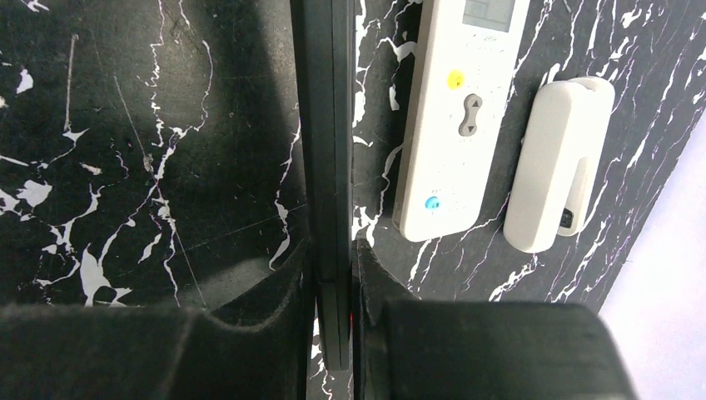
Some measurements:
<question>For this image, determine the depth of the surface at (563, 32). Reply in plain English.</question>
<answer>The distance between the lens and the surface at (563, 32) is 20.4 centimetres.</answer>
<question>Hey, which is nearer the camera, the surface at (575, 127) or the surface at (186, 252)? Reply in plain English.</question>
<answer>Depth-wise, of the surface at (575, 127) and the surface at (186, 252), the nearer is the surface at (186, 252).</answer>
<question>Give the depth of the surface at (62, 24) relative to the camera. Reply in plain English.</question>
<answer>The range from the camera to the surface at (62, 24) is 9.3 centimetres.</answer>
